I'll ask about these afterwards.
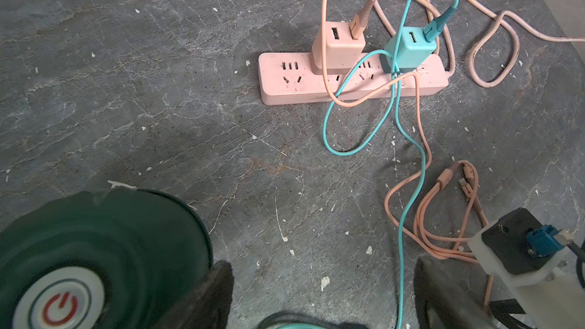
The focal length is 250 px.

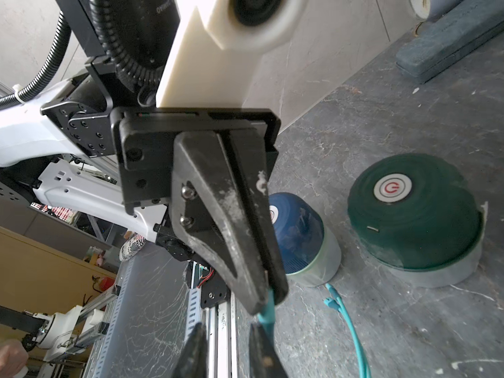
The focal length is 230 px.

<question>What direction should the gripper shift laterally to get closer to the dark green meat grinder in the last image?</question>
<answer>Right</answer>
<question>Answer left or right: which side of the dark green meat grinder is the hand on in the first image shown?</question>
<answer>Right</answer>
